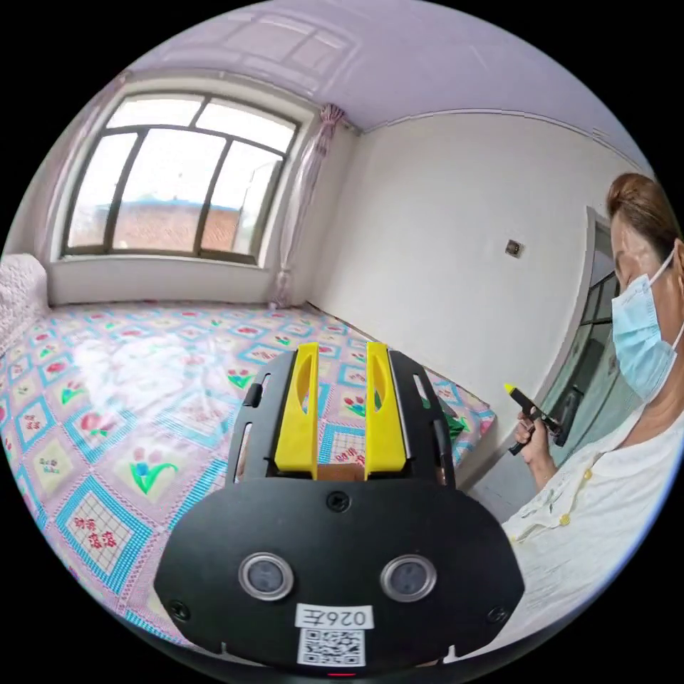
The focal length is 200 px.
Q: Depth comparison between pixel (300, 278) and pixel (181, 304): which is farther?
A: pixel (300, 278)
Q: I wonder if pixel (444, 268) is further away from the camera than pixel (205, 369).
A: Yep
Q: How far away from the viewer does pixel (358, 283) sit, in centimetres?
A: 186
